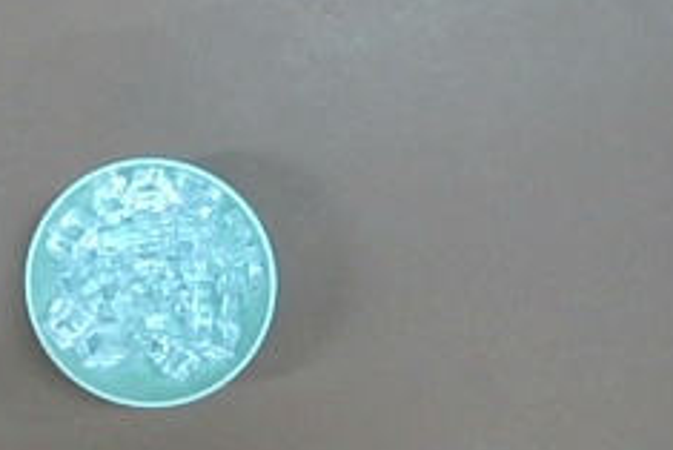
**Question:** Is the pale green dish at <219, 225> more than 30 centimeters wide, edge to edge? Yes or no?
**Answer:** No.

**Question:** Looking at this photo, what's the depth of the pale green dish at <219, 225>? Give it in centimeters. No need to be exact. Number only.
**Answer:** 61

